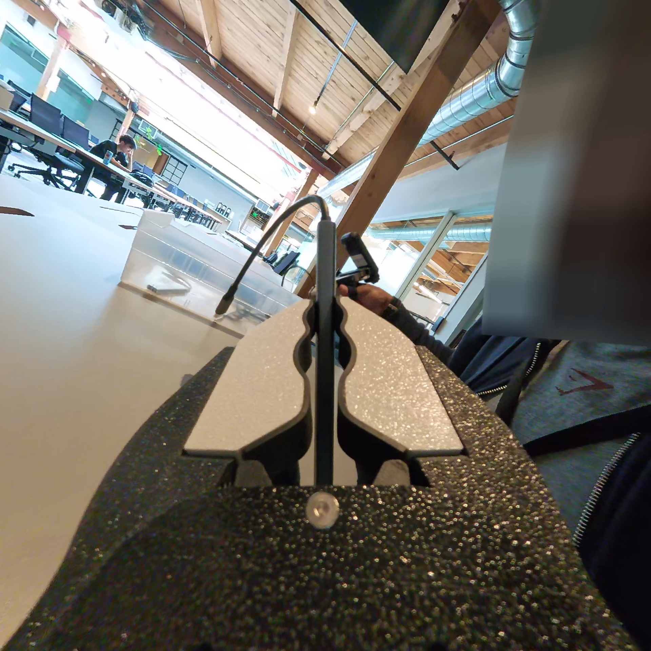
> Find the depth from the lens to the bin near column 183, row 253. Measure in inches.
14.8 in
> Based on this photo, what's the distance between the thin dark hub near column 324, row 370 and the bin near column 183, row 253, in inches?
13.5 in
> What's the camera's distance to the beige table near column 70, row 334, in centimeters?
22.3 cm
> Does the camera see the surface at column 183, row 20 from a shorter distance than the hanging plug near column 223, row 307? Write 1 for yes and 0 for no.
0
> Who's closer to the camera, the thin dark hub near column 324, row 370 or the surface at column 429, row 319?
The thin dark hub near column 324, row 370
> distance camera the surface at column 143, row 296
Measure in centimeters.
37.0 cm
